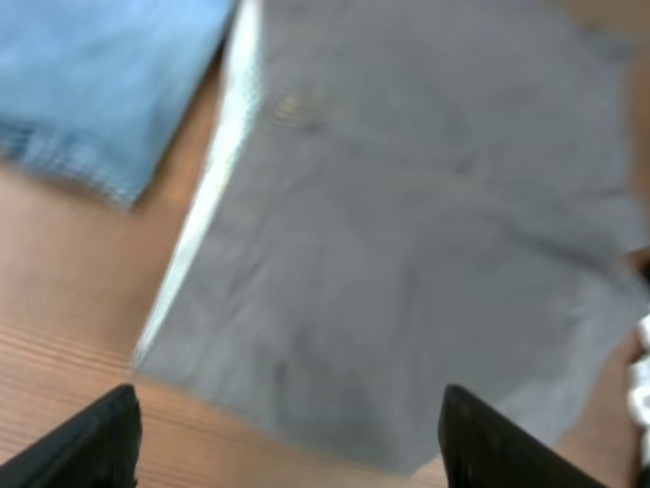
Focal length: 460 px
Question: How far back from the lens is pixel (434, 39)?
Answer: The depth is 476 millimeters.

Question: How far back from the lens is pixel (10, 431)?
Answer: The depth is 285 millimeters.

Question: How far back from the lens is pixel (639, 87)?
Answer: The depth is 615 millimeters.

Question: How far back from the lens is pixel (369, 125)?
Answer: The depth is 432 millimeters.

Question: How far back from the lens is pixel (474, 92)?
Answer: The depth is 492 millimeters.

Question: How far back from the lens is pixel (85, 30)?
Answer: The depth is 288 millimeters.

